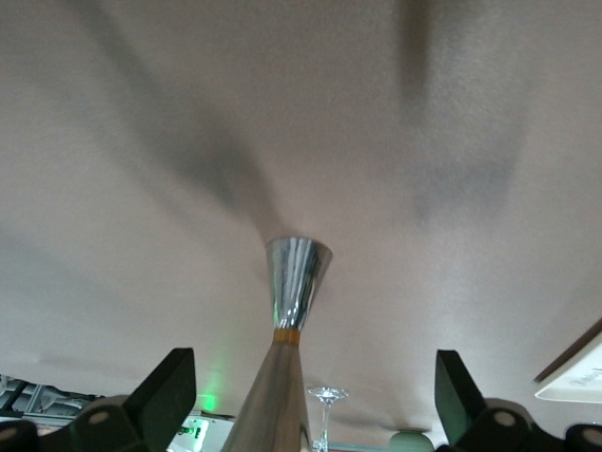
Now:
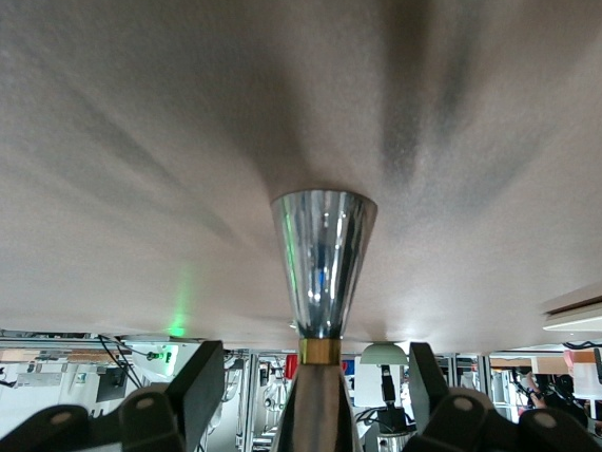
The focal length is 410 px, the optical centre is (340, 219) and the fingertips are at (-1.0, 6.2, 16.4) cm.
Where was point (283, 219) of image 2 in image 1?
[271, 255]
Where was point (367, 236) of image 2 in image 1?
[324, 269]
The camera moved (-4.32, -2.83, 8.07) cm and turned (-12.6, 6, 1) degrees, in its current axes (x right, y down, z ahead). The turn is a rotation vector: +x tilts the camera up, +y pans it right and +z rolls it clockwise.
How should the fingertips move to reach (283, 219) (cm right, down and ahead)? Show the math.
Same point in image 1: (271, 255)
Lens distortion: small
Corrected for the turn = (271, 255) rotated by (12.6, -6, -1) degrees = (225, 166)
Parallax in x = 225 − 283 = -58 px
Pixels from centre = 225 − 340 = -115 px
Depth = (focal length × move right − pixels from centre × move ahead) ÷ parallax = (410 × (-4.32) − (-115) × 8.07) ÷ (-58) = (-1771.2 − (-928.05)) ÷ (-58) = -843.15 ÷ (-58) = 14.5 cm
Right of the camera = (x − centre x) × depth ÷ focal length = (283 − 340) × 14.5 ÷ 410 = -2.0 cm
Down from the camera = (y − centre y) × depth ÷ focal length = (219 − 219) × 14.5 ÷ 410 = 0.0 cm
From the fingertips = (right, down, depth) − fingertips = (-2.0, 0.0, 14.5) − (-1.0, 6.2, 16.4) = (-1.0, -6.2, -1.9) cm
Between the fingers? no
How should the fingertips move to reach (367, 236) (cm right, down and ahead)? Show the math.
Same point in image 1: (324, 269)
Lens distortion: small
Corrected for the turn = (324, 269) rotated by (12.6, -6, -1) degrees = (281, 179)
Parallax in x = 281 − 367 = -86 px
Pixels from centre = 281 − 340 = -59 px
Depth = (focal length × move right − pixels from centre × move ahead) ÷ parallax = (410 × (-4.32) − (-59) × 8.07) ÷ (-86) = (-1771.2 − (-476.13)) ÷ (-86) = -1295.07 ÷ (-86) = 15.1 cm
Right of the camera = (x − centre x) × depth ÷ focal length = (367 − 340) × 15.1 ÷ 410 = 1.0 cm
Down from the camera = (y − centre y) × depth ÷ focal length = (236 − 219) × 15.1 ÷ 410 = 0.6 cm
From the fingertips = (right, down, depth) − fingertips = (1.0, 0.6, 15.1) − (-1.0, 6.2, 16.4) = (2.0, -5.6, -1.3) cm
Between the fingers? no
